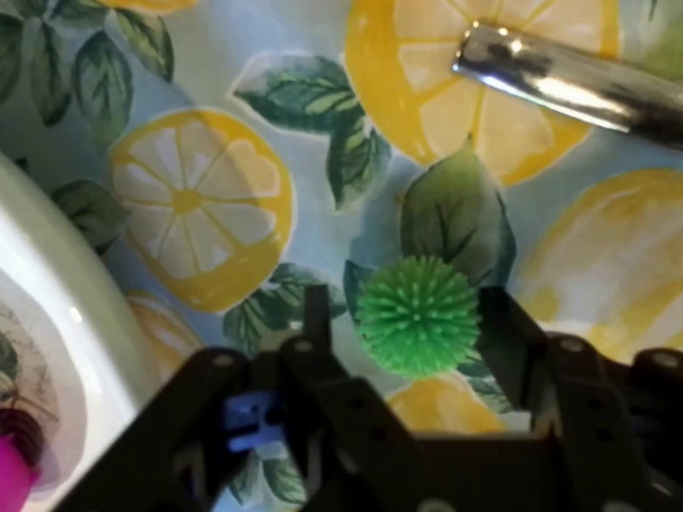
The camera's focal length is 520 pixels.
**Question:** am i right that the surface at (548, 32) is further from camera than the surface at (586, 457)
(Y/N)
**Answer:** Y.

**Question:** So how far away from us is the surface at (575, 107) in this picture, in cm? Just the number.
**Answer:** 15.0

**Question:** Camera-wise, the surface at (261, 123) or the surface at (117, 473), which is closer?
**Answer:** surface at (117, 473)

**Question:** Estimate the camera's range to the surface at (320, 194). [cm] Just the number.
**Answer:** 18.1

